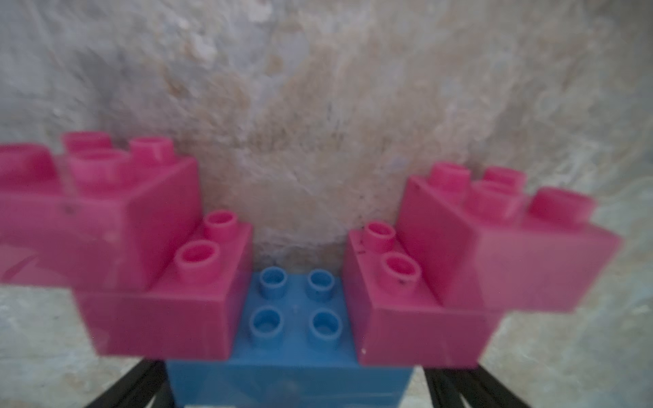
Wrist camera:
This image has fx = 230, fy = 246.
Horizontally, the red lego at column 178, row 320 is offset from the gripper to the left.
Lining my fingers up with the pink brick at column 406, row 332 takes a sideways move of 22 mm to the right.
